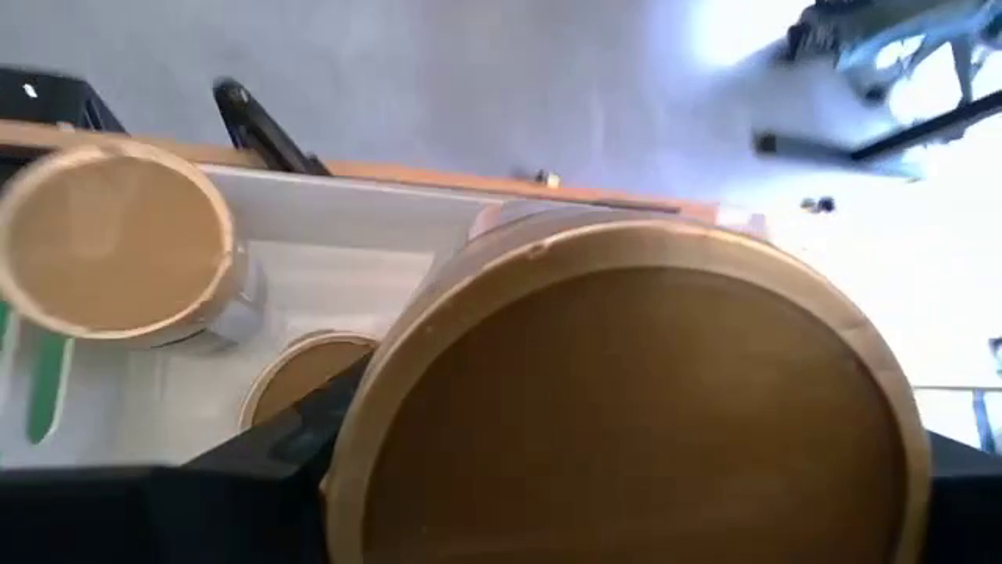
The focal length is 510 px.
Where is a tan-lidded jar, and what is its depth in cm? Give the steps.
Position in the image: (130, 271)
Opposite edges: (133, 141), (133, 347)
Size in the image = 347 - 141 = 206 px
True size ≈ 6.5 cm
Distance = focal length × true size / size in the image = 510 × 6.5 / 206 = 16.1 cm
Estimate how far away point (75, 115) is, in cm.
26.1
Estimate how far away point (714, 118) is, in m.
1.471
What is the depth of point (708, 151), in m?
1.436
